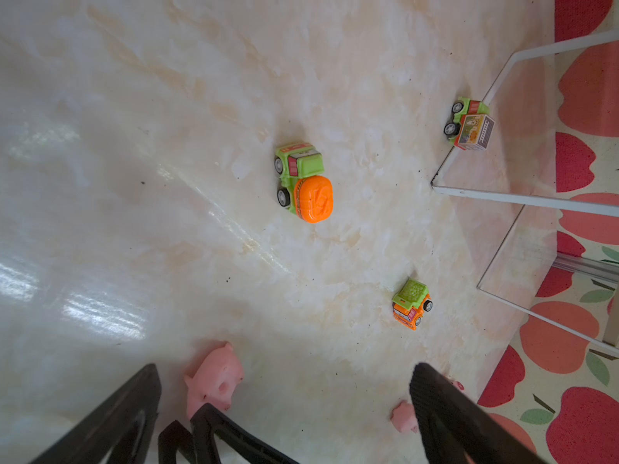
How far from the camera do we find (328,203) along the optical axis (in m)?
0.180

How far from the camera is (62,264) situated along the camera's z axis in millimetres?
127

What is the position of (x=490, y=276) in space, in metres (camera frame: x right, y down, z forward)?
(0.341, 0.079, 0.528)

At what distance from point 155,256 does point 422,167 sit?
278 millimetres

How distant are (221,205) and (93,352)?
113 mm

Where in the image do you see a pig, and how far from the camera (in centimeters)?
(216,377), 17.8 centimeters

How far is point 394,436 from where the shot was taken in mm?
461

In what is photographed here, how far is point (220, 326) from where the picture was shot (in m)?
0.197

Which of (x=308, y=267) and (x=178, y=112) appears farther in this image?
(x=308, y=267)

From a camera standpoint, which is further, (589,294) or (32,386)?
(589,294)

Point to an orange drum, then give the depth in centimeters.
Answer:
(305, 185), 17.0 centimeters

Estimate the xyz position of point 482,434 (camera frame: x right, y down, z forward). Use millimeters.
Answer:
(41, 45, 67)

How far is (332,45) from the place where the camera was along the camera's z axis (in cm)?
19.1

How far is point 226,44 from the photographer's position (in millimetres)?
148

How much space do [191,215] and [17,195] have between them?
0.080m

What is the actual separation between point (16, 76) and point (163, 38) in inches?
2.59

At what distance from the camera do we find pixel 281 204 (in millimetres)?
199

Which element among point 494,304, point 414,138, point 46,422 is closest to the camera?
point 46,422

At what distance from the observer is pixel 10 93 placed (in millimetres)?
100
